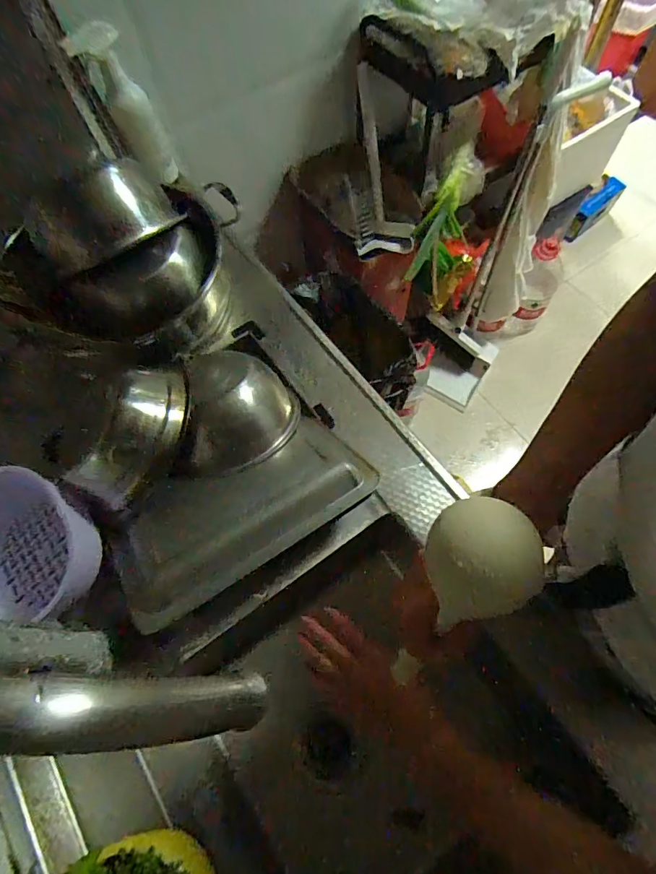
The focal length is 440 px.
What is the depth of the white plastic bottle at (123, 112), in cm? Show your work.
Endpoints: (80, 25), (178, 178)
Real span ≈ 30.5 cm
Span in pixels = √((178 - 80)² + (178 - 25)²) = 182 px
Depth = focal length · real span / span in pixels = 440 · 30.5 / 182 = 73.7 cm
